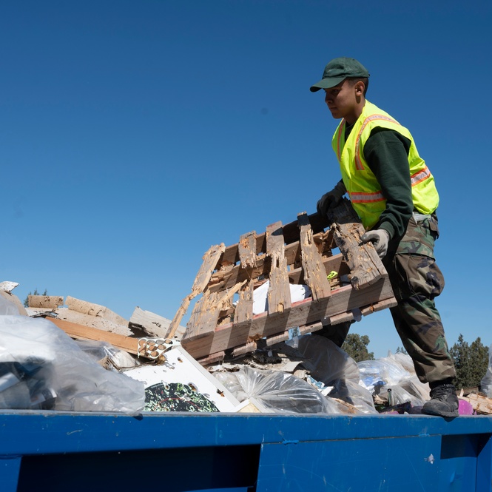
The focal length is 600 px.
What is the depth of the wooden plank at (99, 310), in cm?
319.0
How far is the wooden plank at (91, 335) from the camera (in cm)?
243.9
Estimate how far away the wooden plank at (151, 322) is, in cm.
310.7
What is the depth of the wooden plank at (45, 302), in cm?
324.4
